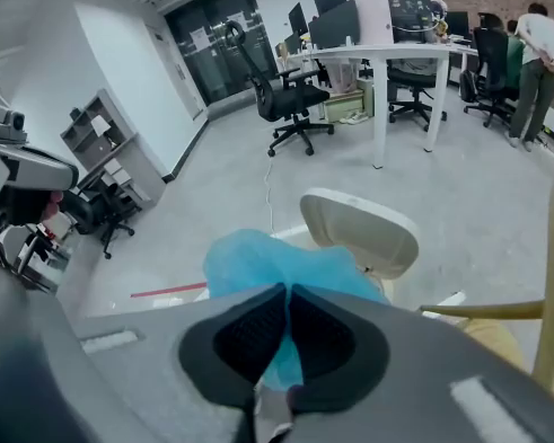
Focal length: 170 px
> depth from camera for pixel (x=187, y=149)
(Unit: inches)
88.4
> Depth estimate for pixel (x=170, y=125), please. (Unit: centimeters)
196.8
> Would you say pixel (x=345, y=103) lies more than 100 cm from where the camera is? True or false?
True.
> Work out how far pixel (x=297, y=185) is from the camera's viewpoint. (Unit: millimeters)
1149
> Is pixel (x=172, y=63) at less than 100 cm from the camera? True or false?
False.
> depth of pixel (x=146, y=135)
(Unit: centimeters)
150.1
